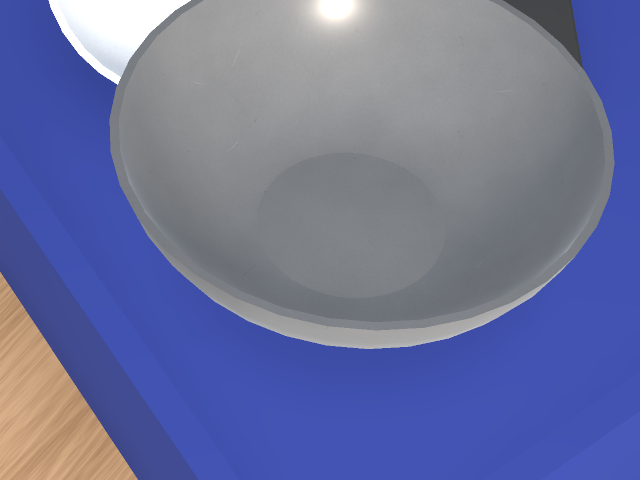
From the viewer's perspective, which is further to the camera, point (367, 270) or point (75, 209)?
point (75, 209)

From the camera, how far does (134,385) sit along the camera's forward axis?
0.388 m

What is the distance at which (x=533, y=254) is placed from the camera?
488 mm

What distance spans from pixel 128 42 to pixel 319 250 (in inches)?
4.85

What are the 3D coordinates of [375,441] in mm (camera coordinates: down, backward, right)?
(69, -506, 19)

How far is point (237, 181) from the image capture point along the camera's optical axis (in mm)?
524

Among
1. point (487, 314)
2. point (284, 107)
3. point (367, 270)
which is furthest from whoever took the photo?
point (284, 107)

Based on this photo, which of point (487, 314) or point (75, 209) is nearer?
point (487, 314)

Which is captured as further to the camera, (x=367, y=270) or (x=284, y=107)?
(x=284, y=107)

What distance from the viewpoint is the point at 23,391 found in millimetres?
515

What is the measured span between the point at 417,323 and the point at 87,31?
203 mm

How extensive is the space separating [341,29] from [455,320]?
0.498 feet

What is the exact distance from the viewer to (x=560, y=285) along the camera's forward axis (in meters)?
0.536

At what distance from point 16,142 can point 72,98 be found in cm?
2.8

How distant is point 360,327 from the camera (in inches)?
16.85

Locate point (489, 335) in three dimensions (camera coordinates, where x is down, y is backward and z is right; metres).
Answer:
(0.034, -0.526, 0.060)

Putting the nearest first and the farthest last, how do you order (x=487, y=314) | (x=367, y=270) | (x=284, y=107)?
(x=487, y=314)
(x=367, y=270)
(x=284, y=107)

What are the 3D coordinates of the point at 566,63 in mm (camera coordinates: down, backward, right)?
(-61, -505, 85)

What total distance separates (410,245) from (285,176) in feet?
0.174

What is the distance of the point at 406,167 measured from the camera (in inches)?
21.09

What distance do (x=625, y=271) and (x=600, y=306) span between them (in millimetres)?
18

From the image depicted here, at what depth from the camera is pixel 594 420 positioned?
15.21 inches

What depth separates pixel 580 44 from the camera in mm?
587
